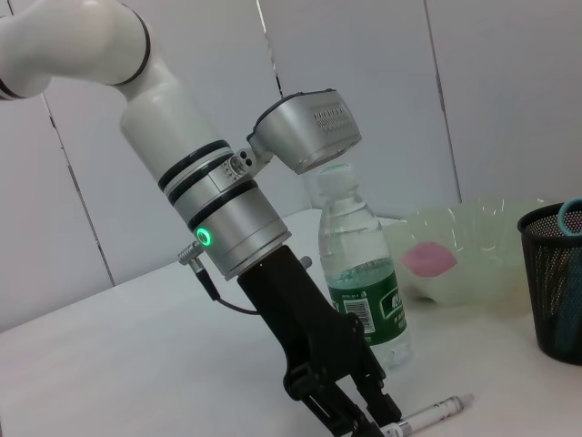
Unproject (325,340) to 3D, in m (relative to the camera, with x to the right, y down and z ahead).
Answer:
(0.018, 0.077, 0.352)

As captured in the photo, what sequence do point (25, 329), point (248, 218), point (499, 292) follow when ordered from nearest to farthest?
point (248, 218) < point (499, 292) < point (25, 329)

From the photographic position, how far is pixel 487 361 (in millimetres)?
453

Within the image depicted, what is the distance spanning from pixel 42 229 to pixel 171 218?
0.208 metres

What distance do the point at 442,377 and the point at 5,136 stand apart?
2.392ft

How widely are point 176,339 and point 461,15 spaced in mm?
510

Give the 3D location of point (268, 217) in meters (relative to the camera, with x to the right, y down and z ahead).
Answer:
(-0.019, -0.002, 0.362)

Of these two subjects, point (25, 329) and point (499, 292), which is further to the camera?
point (25, 329)

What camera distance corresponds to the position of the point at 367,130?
0.882m

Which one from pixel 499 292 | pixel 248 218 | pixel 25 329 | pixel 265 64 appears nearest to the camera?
pixel 248 218

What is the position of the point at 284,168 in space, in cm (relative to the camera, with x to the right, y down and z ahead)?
(-2.6, -10.1, 108.6)

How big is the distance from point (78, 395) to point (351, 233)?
0.348 meters

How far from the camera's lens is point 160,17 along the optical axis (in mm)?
931

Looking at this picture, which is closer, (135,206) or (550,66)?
(550,66)

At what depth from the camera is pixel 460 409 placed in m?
0.403

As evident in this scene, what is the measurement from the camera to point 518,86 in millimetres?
630

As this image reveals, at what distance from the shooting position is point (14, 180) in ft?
2.807

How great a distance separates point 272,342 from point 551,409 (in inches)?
11.15

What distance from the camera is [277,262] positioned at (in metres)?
0.355

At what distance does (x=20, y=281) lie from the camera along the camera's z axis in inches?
34.59

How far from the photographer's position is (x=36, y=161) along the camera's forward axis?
868 mm

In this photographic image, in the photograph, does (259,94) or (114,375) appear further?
(259,94)

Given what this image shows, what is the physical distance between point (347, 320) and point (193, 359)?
280mm
